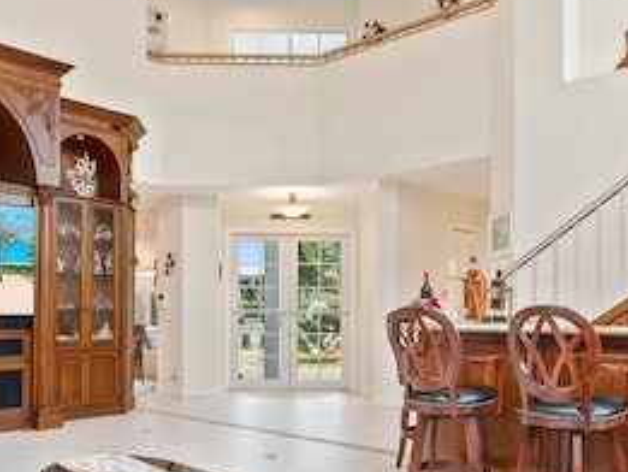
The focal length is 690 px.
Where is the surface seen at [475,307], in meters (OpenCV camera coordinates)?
(1.05, 0.49, 4.62)

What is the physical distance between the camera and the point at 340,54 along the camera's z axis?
877 cm

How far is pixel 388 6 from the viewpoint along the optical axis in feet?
32.3

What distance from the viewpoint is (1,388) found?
5681 millimetres

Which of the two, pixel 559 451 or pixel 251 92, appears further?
pixel 251 92

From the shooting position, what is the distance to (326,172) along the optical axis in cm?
872

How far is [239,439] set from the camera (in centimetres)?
565

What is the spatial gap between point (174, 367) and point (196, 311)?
792 millimetres

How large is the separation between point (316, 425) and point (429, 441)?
3201 mm

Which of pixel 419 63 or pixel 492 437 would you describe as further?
pixel 419 63

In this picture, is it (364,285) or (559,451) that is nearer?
(559,451)

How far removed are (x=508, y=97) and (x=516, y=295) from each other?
6.15ft

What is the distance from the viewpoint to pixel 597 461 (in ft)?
11.1

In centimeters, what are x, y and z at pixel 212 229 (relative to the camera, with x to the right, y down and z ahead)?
(-135, -4, 902)

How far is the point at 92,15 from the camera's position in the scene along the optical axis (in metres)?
7.73

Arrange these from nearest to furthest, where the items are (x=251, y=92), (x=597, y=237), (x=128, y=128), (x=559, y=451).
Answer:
(x=559, y=451) < (x=597, y=237) < (x=128, y=128) < (x=251, y=92)

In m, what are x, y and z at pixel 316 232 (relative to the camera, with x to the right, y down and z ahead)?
(0.00, 0.00, 9.73)

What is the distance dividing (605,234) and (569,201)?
1.97ft

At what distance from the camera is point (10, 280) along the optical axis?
5.85 m

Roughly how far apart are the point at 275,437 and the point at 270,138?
4.16 metres

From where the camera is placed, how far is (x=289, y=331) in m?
9.56

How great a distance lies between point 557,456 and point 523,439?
42 cm

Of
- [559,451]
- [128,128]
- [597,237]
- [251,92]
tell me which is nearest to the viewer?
[559,451]
